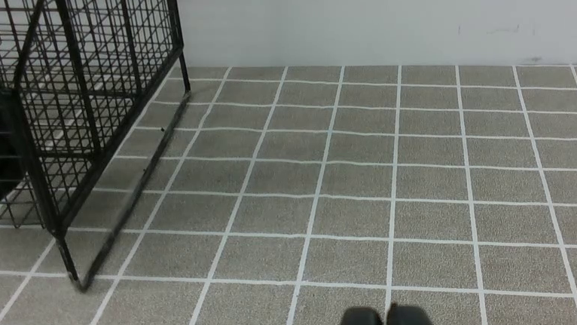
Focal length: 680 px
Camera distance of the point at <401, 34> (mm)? ~572 millimeters
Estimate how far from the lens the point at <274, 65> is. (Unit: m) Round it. ~0.59 meters
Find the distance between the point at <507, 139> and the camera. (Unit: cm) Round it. ~48 centimeters
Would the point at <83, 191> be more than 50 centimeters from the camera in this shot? No
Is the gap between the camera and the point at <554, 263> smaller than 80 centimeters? Yes
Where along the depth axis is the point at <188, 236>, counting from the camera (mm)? ~392 millimeters
